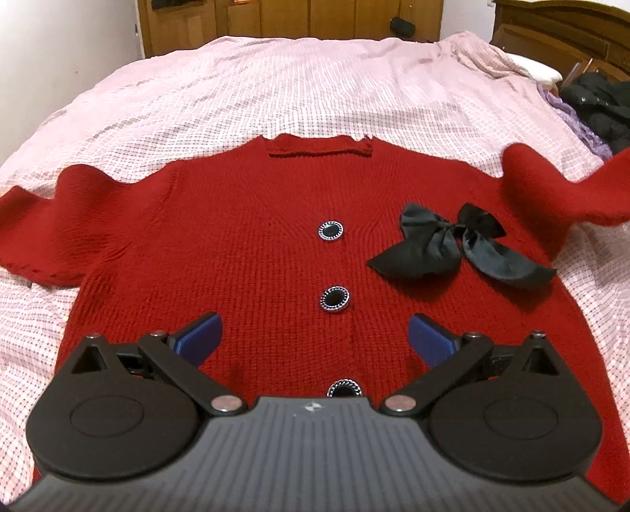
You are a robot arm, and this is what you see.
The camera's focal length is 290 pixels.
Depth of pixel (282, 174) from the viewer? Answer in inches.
Estimated at 12.8 inches.

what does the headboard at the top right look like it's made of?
It looks like dark brown wood.

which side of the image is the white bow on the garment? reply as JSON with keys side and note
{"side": "right", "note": "the bow is black, not white"}

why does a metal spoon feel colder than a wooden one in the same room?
Metal conducts heat away from your hand faster than wood does.

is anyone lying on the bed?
No, nobody's on it.

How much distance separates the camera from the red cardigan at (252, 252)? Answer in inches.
Maybe 9.7 inches.

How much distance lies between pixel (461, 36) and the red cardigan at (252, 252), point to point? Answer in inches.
They're about 57.5 inches apart.

